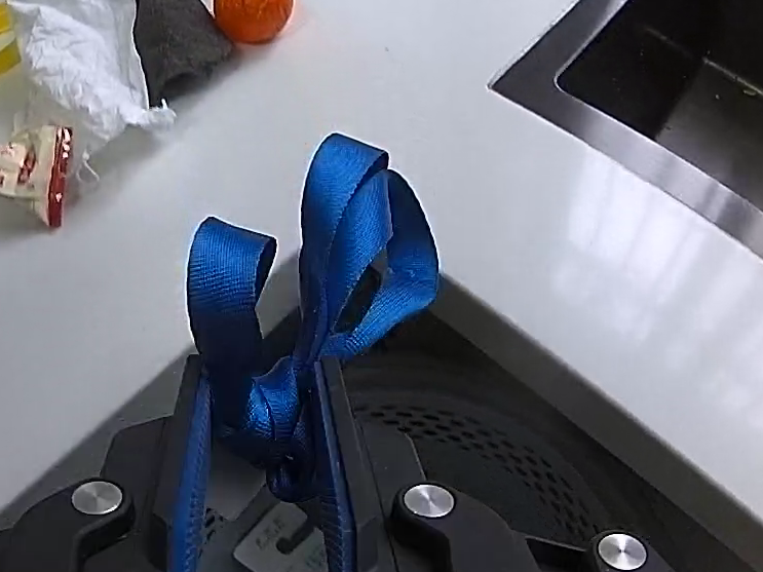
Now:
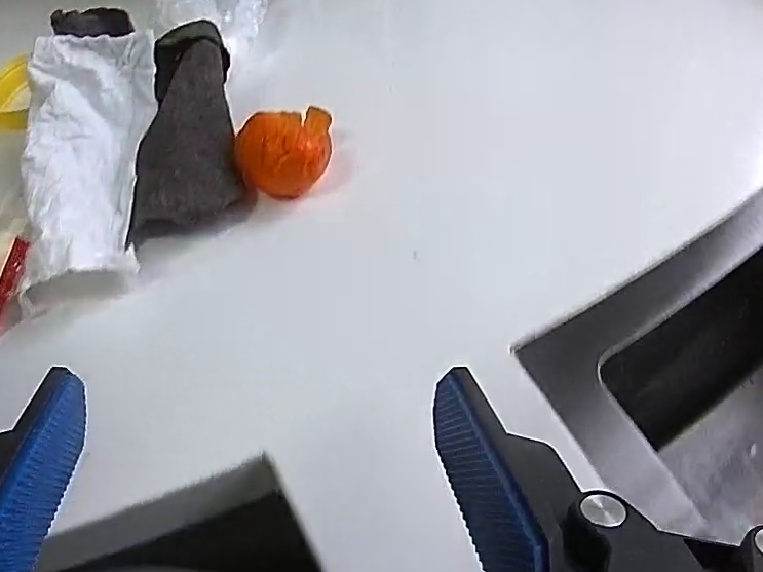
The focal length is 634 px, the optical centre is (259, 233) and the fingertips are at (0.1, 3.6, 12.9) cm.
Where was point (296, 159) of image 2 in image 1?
[272, 2]
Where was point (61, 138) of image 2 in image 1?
[60, 48]
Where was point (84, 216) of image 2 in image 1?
[115, 90]
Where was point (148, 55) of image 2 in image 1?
out of view
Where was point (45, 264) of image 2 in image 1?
[100, 132]
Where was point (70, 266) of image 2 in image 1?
[126, 123]
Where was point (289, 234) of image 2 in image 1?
[280, 65]
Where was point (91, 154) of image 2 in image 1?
[91, 54]
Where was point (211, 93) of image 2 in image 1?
out of view
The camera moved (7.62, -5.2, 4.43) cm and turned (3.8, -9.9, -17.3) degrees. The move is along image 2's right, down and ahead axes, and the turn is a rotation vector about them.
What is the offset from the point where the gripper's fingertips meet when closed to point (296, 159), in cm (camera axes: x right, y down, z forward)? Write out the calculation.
In image 1: (272, 2)
Lens distortion: small
Corrected for the turn = (272, 2) rotated by (-3.8, 9.9, 17.3) degrees = (443, 73)
Shift in x = 443 - 296 = 147 px
Pixels from centre = 443 - 259 = 184 px
Depth = (focal length * move right - pixels from centre * move ahead) / shift = (634 * 7.62 - 184 * 4.43) / 147 = (4831.08 - 815.12) / 147 = 4015.96 / 147 = 27.3 cm
Right of the camera = (x - centre x) * depth / focal length = (296 - 259) * 27.3 / 634 = 1.6 cm
Down from the camera = (y - centre y) * depth / focal length = (159 - 233) * 27.3 / 634 = -3.2 cm
Offset = (right, down, depth) - fingertips = (1.6, -3.2, 27.3) - (0.1, 3.6, 12.9) = (1.5, -6.8, 14.4) cm
If I closed now, would that point be between the fingertips? no
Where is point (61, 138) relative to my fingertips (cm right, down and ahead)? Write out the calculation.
In image 1: (60, 48)
Lens distortion: significant, but it mostly cancels in the depth
Corrected for the turn = (60, 48) rotated by (-3.8, 9.9, 17.3) degrees = (230, 65)
Shift in x = 230 - 61 = 169 px
Pixels from centre = 230 - 259 = -29 px
Depth = (focal length * move right - pixels from centre * move ahead) / shift = (634 * 7.62 - (-29) * 4.43) / 169 = (4831.08 - (-128.47)) / 169 = 4959.55 / 169 = 29.3 cm
Right of the camera ≈ -9.6 cm
Down from the camera ≈ -4.6 cm
Offset = (right, down, depth) - fingertips = (-9.6, -4.6, 29.3) - (0.1, 3.6, 12.9) = (-9.7, -8.2, 16.4) cm
If I closed now, would that point be between the fingertips? no
